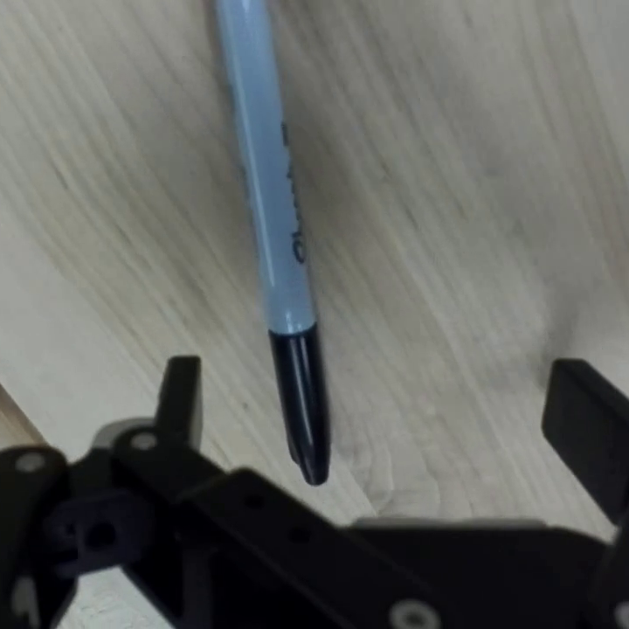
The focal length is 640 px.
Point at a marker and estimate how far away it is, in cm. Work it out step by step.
Position in the image: (297, 320)
Endpoints: (257, 244), (302, 237)
Apparent span = sqrt((302 - 257)^2 + (244 - 237)^2) = 46 px
Actual span ≈ 1.1 cm
Distance from the camera = focal length * actual span / apparent span = 640 * 1.1 / 46 = 15.3 cm
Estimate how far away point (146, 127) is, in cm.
16.0
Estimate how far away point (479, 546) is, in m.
0.092
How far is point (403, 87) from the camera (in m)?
0.146
